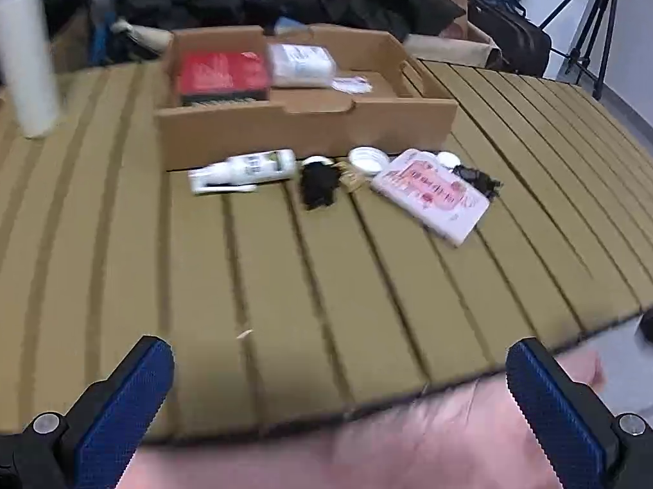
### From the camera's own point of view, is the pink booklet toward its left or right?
right

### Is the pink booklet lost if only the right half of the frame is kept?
no

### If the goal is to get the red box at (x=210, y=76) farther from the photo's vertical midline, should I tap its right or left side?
right

